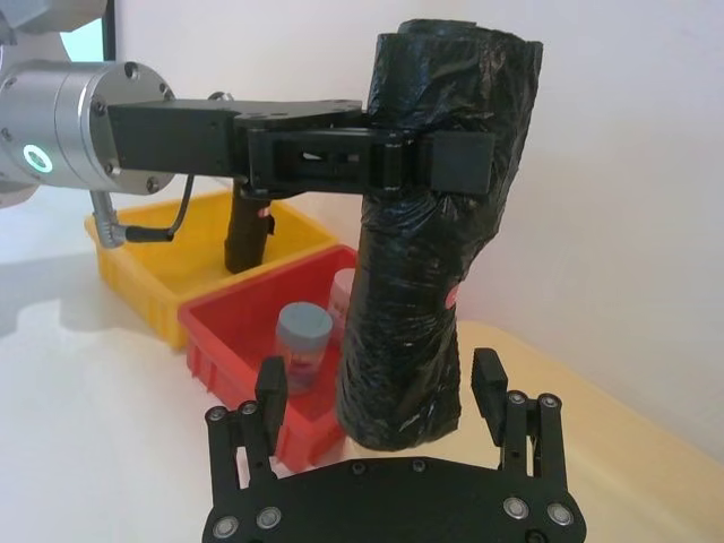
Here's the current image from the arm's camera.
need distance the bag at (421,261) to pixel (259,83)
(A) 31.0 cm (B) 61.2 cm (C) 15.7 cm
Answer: B
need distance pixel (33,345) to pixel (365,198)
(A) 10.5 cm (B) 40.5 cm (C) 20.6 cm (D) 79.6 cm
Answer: B
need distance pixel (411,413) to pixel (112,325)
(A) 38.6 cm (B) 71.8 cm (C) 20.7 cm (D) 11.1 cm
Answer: A
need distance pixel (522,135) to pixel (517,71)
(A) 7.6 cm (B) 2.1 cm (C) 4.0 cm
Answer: B
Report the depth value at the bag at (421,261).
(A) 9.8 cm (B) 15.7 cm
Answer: B
